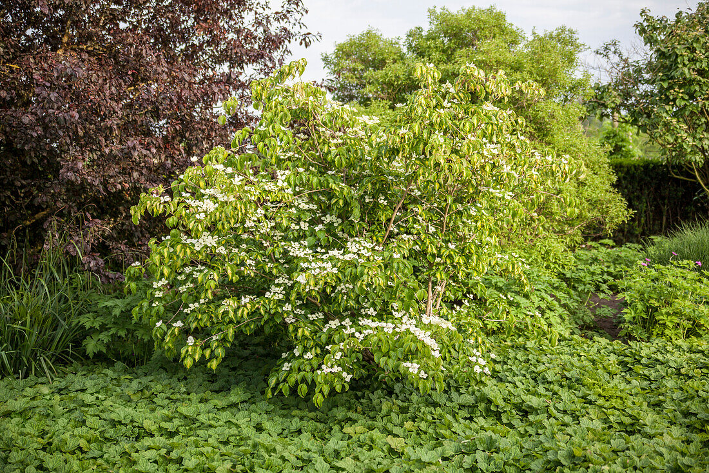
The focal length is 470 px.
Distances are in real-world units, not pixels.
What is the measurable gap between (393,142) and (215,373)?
2.28m

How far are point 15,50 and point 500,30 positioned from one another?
23.9ft

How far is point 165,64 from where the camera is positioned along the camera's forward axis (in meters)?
4.48

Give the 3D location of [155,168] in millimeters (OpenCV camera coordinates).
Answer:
(-1930, -655, 4562)

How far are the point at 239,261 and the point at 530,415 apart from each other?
2090 mm

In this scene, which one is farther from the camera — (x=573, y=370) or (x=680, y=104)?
(x=680, y=104)

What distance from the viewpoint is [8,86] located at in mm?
4000

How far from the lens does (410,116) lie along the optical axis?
3.09 metres

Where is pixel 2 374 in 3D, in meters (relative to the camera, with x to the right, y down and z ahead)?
(-2.64, 1.03, 3.54)

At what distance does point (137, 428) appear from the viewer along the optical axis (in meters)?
2.90

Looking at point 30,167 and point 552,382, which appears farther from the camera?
point 30,167

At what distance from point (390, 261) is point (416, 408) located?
1032 mm

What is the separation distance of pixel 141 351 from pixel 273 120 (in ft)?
7.48

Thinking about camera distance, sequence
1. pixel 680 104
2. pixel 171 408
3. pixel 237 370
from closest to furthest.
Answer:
1. pixel 171 408
2. pixel 237 370
3. pixel 680 104

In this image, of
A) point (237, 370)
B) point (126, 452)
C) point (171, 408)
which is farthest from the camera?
point (237, 370)

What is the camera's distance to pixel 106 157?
411 cm

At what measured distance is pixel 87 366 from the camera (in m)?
3.80

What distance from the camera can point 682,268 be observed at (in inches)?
219

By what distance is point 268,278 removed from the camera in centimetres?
324

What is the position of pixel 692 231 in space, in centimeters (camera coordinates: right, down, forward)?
(488, -7, 681)

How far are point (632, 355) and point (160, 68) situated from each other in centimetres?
485

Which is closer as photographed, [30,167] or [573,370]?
[573,370]

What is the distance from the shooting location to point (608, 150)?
7.78m
